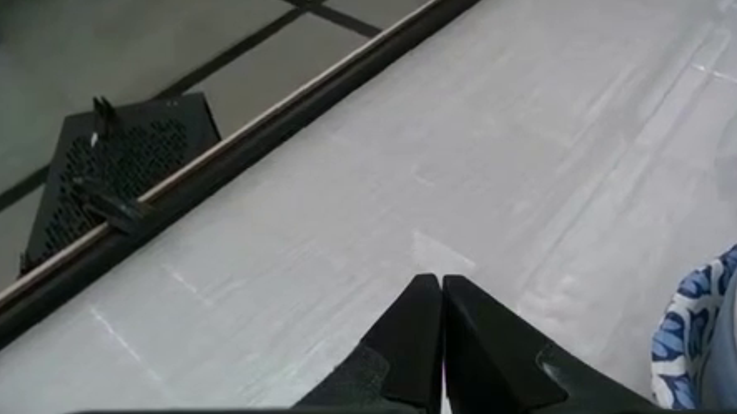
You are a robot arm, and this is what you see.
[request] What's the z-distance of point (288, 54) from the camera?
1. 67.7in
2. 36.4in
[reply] 1.
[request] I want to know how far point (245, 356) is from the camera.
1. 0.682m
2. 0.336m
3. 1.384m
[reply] 2.
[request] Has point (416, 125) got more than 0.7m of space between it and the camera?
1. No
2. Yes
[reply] 1.
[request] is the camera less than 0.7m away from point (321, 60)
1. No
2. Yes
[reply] 1.
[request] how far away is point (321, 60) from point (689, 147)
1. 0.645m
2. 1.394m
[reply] 2.
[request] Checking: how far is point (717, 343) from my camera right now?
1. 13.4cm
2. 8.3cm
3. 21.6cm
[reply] 3.
